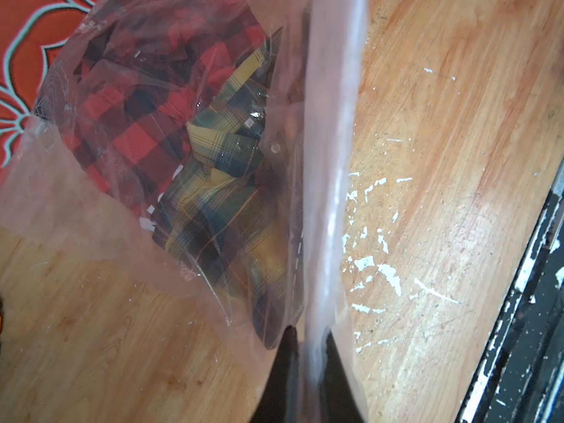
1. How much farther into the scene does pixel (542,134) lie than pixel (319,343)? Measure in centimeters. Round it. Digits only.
17
